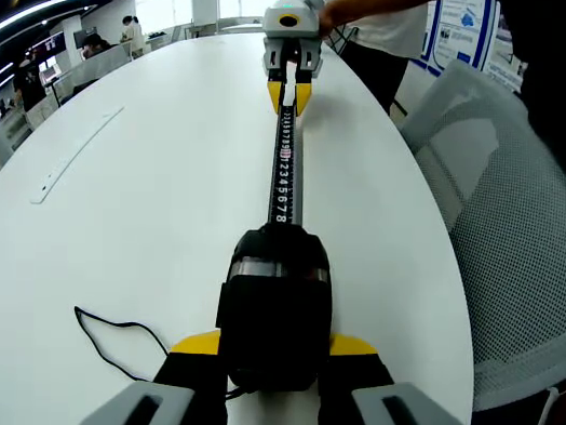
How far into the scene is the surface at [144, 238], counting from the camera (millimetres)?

~184 mm

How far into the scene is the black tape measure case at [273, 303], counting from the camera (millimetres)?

~81 mm

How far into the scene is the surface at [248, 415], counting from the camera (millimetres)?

~102 mm

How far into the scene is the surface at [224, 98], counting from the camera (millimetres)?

~380 mm

